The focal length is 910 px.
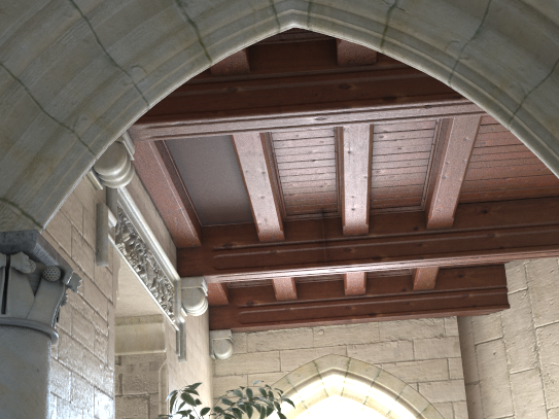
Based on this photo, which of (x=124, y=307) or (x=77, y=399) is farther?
(x=124, y=307)

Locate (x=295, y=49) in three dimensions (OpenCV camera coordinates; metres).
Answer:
(0.08, -0.74, 4.33)

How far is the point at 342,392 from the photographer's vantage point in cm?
774

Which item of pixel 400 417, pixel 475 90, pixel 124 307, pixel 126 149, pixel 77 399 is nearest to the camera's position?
pixel 475 90

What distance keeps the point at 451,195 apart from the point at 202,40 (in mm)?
3671

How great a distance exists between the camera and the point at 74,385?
12.1 ft

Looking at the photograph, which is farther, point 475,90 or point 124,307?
point 124,307

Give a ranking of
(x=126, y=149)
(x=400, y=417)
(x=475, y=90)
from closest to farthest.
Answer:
(x=475, y=90)
(x=126, y=149)
(x=400, y=417)

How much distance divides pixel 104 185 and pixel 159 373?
1633 millimetres

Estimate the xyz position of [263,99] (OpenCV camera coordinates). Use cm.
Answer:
(-7, -50, 425)

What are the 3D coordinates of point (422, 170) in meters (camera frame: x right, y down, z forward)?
(0.92, -0.25, 5.85)

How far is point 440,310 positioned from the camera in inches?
301

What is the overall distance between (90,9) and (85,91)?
0.64 feet

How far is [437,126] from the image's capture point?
5264 mm

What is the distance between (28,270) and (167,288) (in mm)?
3733

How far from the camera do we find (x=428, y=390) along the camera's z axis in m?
7.53

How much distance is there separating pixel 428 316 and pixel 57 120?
5.83 m

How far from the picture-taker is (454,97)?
417 centimetres

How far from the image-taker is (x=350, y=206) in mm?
5880

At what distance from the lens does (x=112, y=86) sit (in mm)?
2291

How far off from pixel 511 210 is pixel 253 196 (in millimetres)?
1924

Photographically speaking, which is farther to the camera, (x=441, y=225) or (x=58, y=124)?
(x=441, y=225)

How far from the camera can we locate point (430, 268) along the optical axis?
7166mm
